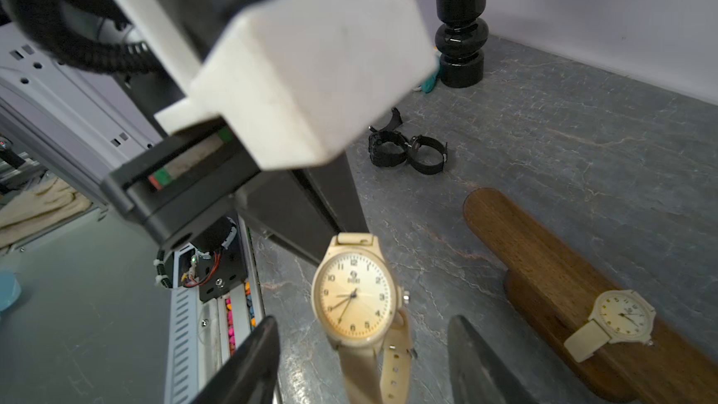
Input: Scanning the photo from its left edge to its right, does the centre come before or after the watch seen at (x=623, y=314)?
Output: Before.
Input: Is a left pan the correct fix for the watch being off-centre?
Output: No.
